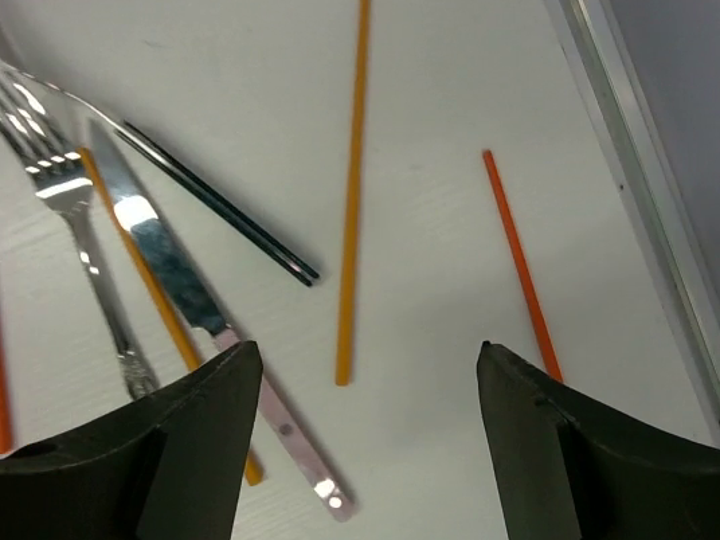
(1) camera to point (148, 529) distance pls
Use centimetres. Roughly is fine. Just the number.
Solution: 8
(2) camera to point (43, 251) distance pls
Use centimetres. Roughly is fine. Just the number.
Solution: 26
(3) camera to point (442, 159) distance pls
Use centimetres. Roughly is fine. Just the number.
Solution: 26
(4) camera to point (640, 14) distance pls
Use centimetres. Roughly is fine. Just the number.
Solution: 26
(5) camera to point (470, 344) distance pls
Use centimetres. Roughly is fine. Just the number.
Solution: 27
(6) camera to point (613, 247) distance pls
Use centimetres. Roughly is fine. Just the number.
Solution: 26
